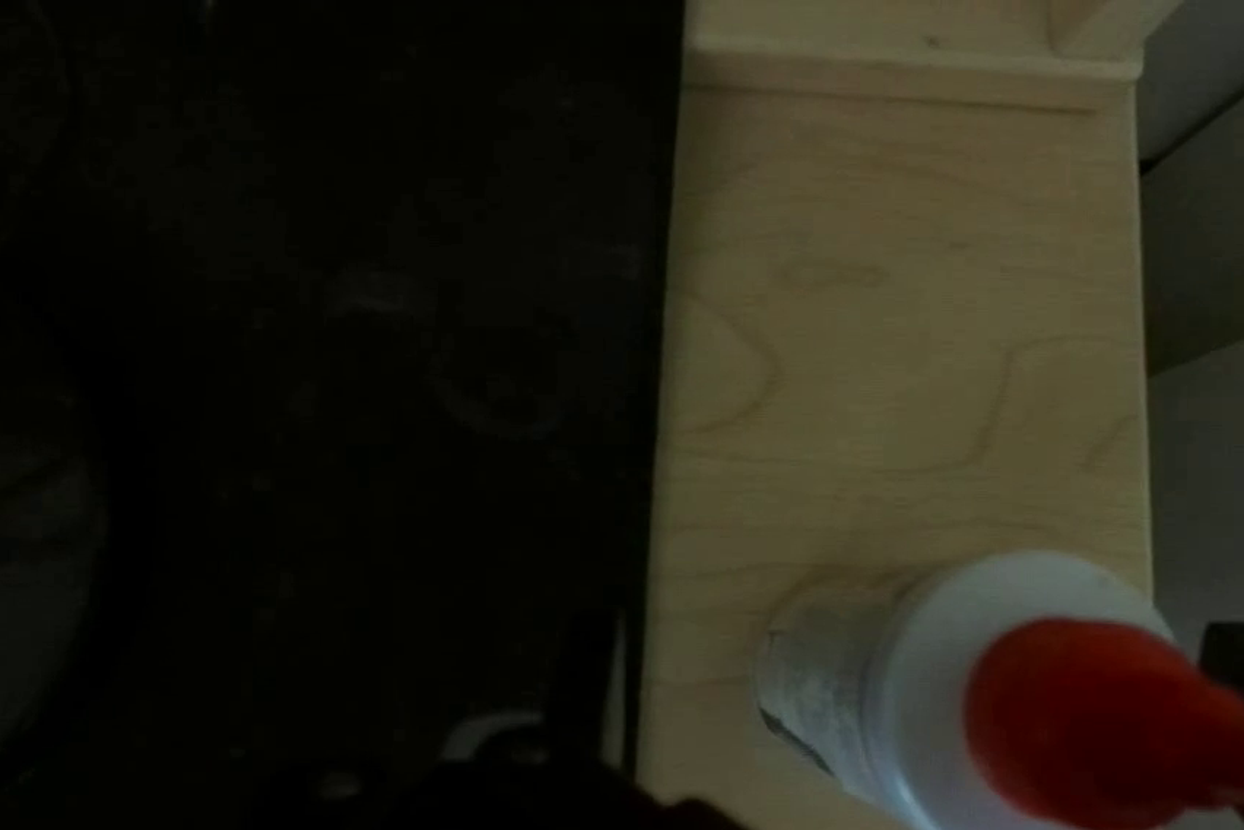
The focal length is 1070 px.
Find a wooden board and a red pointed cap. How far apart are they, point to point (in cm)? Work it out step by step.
Wooden board: pixel (904, 428), depth: about 23.6 cm
Red pointed cap: pixel (1111, 740), depth: about 10.7 cm
Offset across the image: about 4.3 cm
Depth offset = 23.6 - 10.7 = 12.9 cm
Straight-line distance = sqrt(offset across the image^2 + depth offset^2) = sqrt(4.3^2 + 12.9^2) = 13.6 cm
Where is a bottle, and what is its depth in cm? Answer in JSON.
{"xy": [989, 691], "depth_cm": 12.1}
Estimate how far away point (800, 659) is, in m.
0.176
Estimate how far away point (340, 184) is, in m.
0.216
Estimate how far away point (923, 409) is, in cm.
23.7
